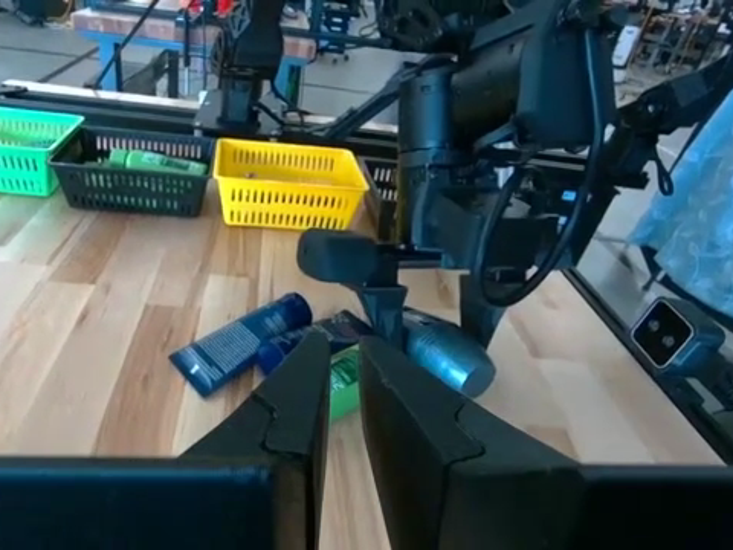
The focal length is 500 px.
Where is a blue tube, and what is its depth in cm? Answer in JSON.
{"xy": [219, 356], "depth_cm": 33.8}
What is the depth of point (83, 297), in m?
0.386
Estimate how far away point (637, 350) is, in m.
0.410
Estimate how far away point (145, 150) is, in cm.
56.3
